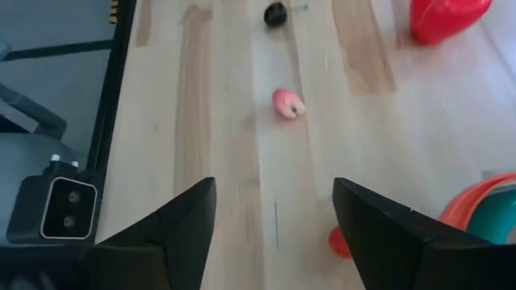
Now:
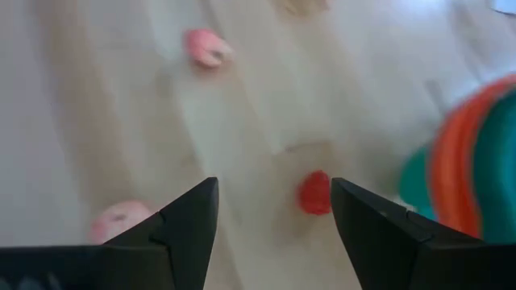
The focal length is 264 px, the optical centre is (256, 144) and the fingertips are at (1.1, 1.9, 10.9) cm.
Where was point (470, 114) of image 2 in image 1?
[475, 192]
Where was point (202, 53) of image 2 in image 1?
[283, 107]
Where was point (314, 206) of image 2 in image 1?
[340, 248]
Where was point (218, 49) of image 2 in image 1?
[296, 106]
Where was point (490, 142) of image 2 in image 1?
[486, 219]
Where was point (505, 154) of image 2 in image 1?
[502, 225]
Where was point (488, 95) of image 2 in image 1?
[495, 181]
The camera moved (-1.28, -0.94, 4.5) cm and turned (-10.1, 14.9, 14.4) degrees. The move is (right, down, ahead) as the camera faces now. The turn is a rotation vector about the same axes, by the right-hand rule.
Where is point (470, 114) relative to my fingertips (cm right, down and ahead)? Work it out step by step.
Match in image 1: (475, 192)
Lens distortion: small
Corrected for the turn = (475, 192) rotated by (10.1, -14.9, -14.4) degrees = (377, 102)
Parallax in x = 377 − 470 = -93 px
Pixels from centre = 377 − 256 = 121 px
Depth = (focal length × move right − pixels from centre × move ahead) ÷ parallax = (264 × (-1.28) − 121 × 4.5) ÷ (-93) = (-337.92 − 544.5) ÷ (-93) = -882.42 ÷ (-93) = 9.5 cm
Right of the camera = (x − centre x) × depth ÷ focal length = (470 − 256) × 9.5 ÷ 264 = 7.7 cm
Down from the camera = (y − centre y) × depth ÷ focal length = (114 − 144) × 9.5 ÷ 264 = -1.1 cm
From the fingertips = (right, down, depth) − fingertips = (7.7, -1.1, 9.5) − (1.1, 1.9, 10.9) = (6.6, -3.0, -1.4) cm
Between the fingers? no
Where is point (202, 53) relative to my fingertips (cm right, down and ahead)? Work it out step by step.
Match in image 1: (283, 107)
Lens distortion: small
Corrected for the turn = (283, 107) rotated by (10.1, -14.9, -14.4) degrees = (197, 60)
Parallax in y = 60 − 53 = 7 px, too small to triangulate
Depth ≈ 17.0 cm
Right of the camera = (x − centre x) × depth ÷ focal length = (202 − 256) × 17.0 ÷ 264 = -3.5 cm
Down from the camera = (y − centre y) × depth ÷ focal length = (53 − 144) × 17.0 ÷ 264 = -5.9 cm
From the fingertips = (right, down, depth) − fingertips = (-3.5, -5.9, 17.0) − (1.1, 1.9, 10.9) = (-4.6, -7.8, 6.1) cm
Between the fingers? no
